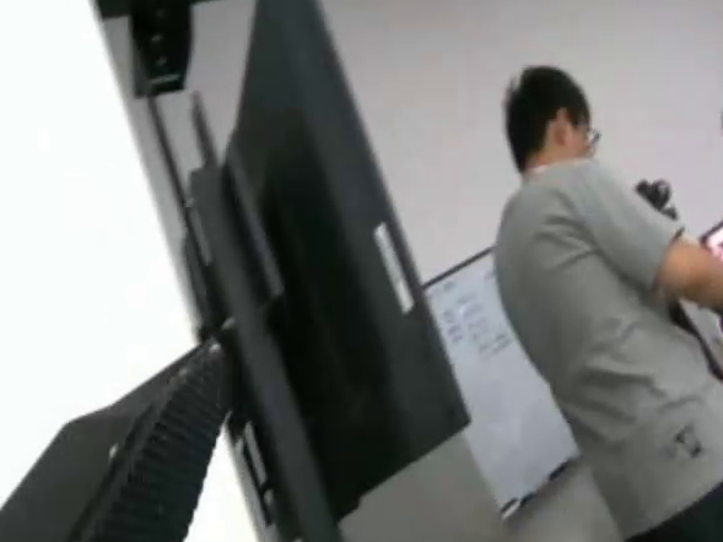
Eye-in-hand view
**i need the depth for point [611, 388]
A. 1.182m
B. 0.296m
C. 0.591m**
A. 1.182m

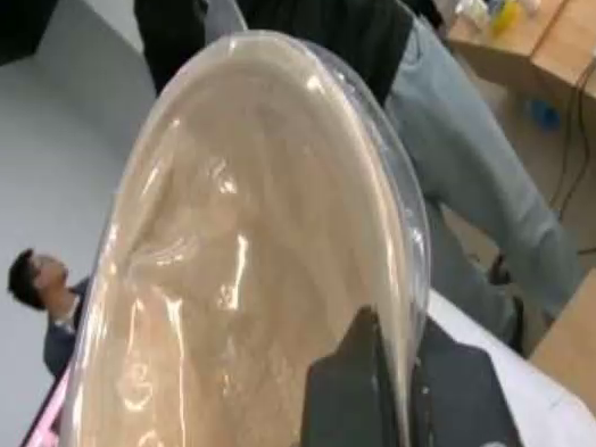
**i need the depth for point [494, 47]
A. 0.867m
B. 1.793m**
B. 1.793m

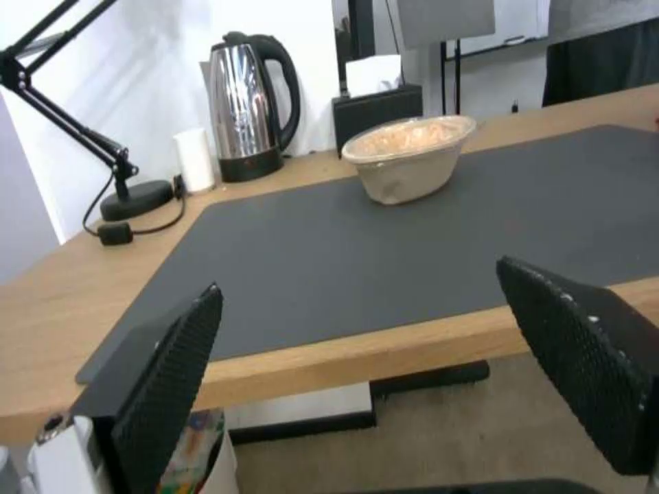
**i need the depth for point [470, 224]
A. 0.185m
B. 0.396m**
B. 0.396m

